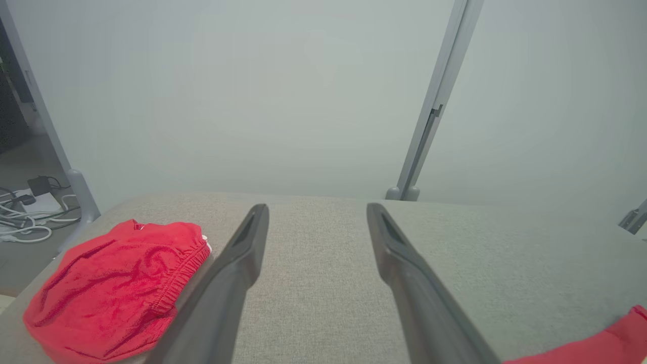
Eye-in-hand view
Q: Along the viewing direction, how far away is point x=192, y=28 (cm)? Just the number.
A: 54.4
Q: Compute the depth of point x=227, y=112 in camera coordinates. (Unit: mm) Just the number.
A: 648
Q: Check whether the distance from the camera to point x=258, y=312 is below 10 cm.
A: nope
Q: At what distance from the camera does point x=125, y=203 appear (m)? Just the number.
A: 0.438
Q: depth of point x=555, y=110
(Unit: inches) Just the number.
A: 28.3
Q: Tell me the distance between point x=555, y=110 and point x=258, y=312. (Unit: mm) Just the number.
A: 945
